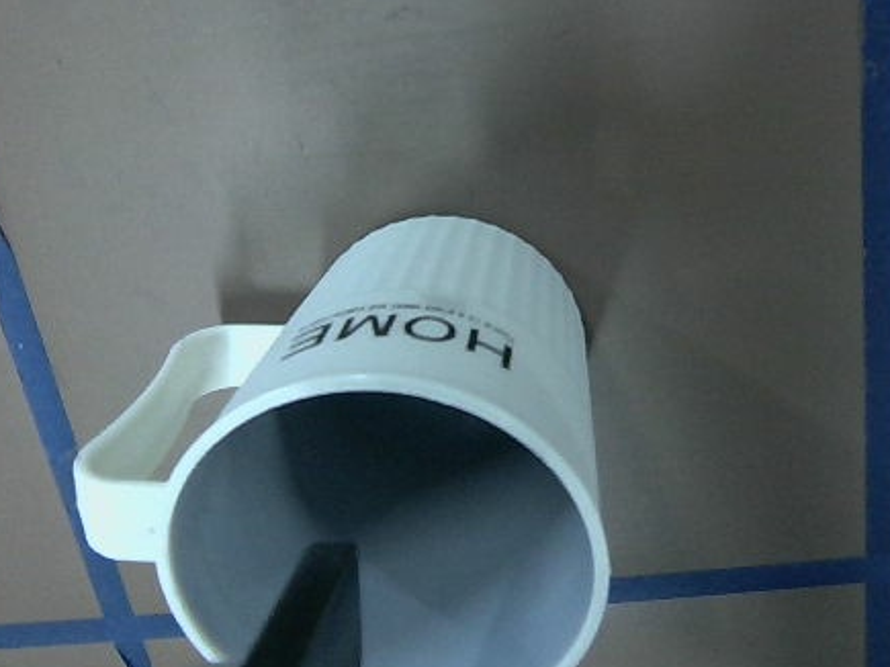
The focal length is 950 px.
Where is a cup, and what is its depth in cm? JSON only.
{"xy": [410, 422], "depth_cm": 27.2}
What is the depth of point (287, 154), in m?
0.25
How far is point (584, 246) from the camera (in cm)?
25.8
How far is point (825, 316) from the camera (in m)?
0.26
